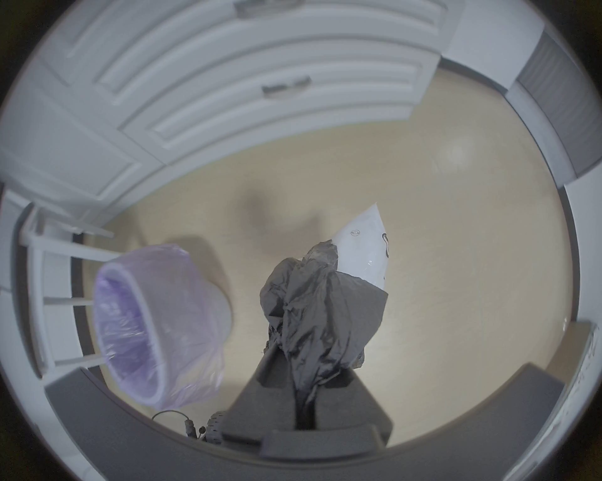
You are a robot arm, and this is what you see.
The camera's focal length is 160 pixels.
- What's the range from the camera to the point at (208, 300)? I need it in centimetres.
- Approx. 25.1 centimetres
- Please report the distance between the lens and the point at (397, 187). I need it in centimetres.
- Approx. 37.9 centimetres
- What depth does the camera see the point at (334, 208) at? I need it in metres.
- Approx. 0.383 metres
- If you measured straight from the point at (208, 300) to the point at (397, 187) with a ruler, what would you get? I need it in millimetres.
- Approx. 499 millimetres
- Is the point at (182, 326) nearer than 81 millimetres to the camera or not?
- Nope
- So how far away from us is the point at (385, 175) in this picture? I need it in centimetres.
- Approx. 38.8 centimetres
